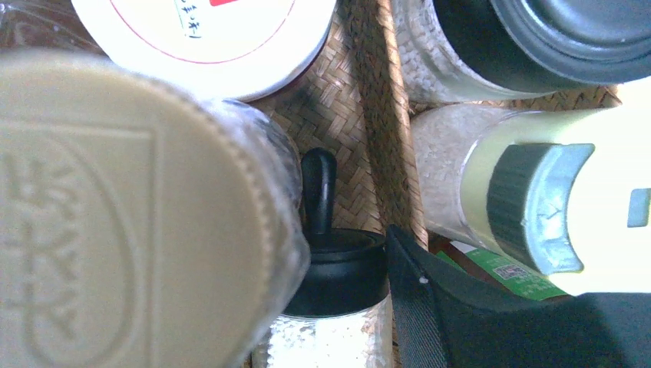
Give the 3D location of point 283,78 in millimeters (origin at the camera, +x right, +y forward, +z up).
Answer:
(-10, 76, 25)

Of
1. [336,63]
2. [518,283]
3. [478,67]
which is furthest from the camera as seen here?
[336,63]

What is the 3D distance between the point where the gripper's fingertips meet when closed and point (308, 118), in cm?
5.9

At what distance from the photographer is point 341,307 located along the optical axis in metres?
0.097

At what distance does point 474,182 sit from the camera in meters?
0.103

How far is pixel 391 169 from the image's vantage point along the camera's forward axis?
0.477 ft

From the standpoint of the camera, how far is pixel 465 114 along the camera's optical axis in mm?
129

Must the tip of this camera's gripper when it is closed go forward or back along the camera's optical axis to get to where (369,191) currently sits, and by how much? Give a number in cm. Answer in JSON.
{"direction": "forward", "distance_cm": 2.8}

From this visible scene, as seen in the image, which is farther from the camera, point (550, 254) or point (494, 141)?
point (494, 141)

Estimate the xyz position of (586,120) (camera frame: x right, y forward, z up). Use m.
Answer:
(0.062, 0.079, 0.016)

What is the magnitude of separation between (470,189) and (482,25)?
50mm

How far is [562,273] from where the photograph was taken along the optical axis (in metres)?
0.078

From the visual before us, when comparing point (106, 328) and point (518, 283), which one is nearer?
point (106, 328)

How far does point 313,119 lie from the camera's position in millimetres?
170

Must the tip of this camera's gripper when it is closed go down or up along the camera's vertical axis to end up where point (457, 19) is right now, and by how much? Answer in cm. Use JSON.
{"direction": "up", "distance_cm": 6.2}

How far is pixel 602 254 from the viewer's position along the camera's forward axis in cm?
7.5

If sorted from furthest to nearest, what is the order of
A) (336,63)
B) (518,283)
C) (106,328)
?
(336,63) > (518,283) > (106,328)

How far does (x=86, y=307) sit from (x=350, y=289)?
0.075 metres

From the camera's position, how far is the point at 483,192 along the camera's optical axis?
0.324 ft

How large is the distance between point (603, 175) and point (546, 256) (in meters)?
0.022

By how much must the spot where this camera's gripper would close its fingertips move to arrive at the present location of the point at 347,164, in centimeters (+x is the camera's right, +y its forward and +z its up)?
(1.3, 2.5, 3.1)

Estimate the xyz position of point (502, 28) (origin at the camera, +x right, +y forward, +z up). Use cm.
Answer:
(3.7, 7.0, 3.4)

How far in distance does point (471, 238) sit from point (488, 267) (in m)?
0.040

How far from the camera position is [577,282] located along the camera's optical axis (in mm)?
78

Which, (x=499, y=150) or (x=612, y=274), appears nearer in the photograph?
(x=612, y=274)
